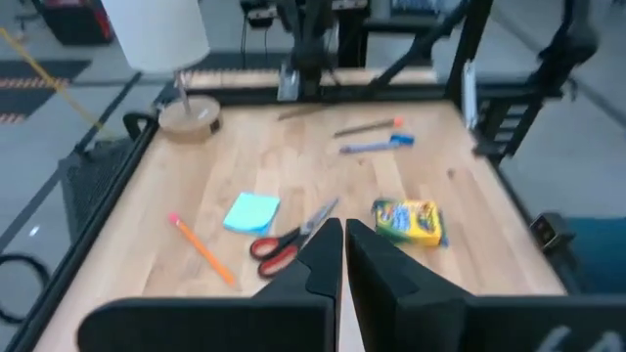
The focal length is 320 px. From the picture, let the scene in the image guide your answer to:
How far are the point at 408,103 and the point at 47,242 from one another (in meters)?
1.766

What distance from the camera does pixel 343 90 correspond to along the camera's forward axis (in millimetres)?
806

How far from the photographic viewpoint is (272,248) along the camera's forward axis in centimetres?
50.4

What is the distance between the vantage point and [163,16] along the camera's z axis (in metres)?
0.540

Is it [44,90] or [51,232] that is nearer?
[51,232]

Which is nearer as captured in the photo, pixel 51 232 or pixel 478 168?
pixel 478 168

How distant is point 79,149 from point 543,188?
2198 mm

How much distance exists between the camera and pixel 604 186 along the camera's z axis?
69.55 inches

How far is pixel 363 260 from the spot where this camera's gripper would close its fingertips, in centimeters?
3.0

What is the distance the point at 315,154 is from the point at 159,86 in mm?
2444

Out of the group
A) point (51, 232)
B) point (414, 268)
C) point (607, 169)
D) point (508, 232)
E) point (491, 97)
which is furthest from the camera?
point (607, 169)

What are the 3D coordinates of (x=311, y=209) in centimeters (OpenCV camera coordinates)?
(-0.7, 5.4, 56.2)

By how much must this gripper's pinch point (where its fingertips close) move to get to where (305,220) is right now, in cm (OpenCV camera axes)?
(-2.6, 5.2, 43.4)

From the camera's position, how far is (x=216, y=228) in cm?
53.5

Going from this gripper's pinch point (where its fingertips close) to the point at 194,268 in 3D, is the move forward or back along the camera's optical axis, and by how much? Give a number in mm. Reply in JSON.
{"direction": "forward", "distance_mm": 372}

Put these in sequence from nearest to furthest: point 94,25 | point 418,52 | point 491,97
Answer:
point 418,52 → point 491,97 → point 94,25

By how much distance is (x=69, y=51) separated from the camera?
317.1 cm

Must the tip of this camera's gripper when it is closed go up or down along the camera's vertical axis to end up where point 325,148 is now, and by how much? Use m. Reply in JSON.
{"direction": "up", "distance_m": 0.085}

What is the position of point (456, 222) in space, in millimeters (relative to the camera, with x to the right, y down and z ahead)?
(239, 74, 535)

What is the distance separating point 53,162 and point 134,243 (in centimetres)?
198.9

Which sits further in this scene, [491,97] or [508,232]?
[491,97]

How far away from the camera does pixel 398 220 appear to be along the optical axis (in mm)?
509

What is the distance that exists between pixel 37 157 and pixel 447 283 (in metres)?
2.646

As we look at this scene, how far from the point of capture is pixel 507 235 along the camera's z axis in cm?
51.6

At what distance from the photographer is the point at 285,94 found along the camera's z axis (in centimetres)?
79.9

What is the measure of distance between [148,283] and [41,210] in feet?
5.576

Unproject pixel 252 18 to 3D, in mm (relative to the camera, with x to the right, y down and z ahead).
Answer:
(-91, -234, 459)
